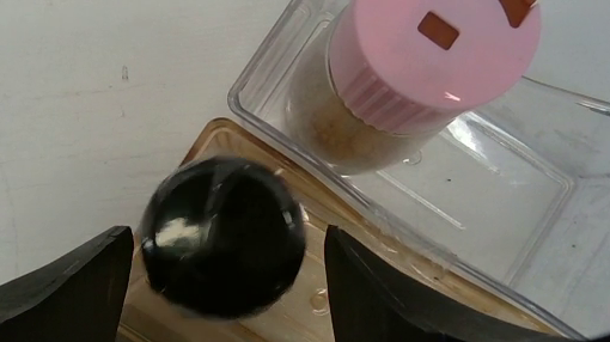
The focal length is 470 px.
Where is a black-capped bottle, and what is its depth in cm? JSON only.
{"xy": [220, 237], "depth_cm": 11.2}
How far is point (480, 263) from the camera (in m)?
0.222
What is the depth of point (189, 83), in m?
0.223
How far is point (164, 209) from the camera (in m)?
0.114
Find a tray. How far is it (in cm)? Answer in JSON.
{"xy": [498, 179], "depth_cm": 22.4}
